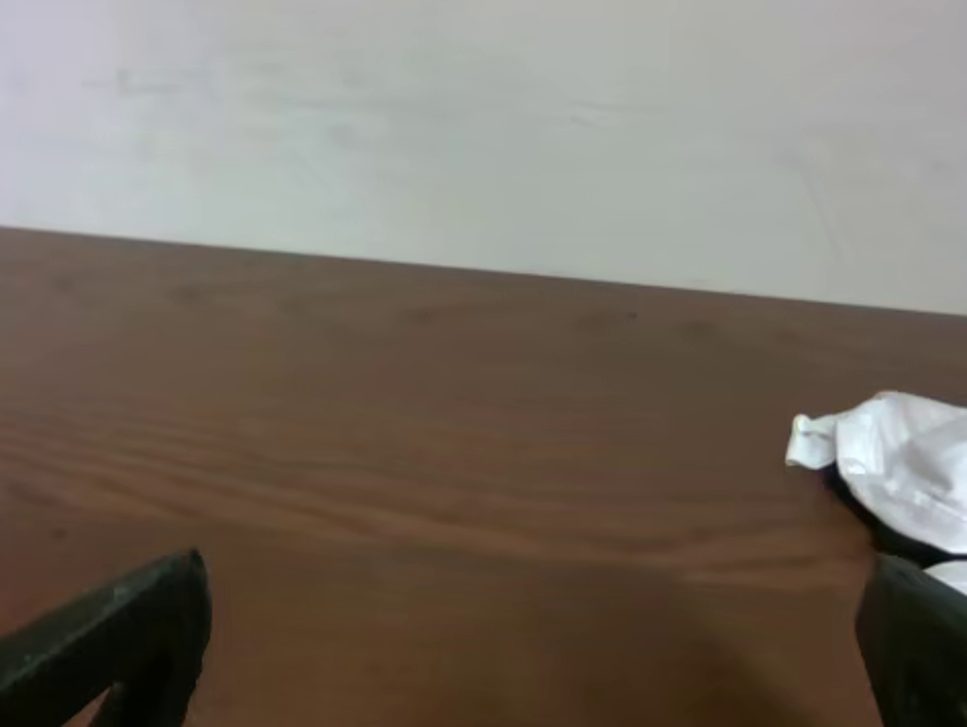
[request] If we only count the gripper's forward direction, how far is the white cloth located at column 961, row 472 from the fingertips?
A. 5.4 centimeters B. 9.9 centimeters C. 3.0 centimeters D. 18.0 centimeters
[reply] D.
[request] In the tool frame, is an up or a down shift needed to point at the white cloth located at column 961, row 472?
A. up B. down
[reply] B.
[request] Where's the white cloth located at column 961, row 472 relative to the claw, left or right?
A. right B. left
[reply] A.
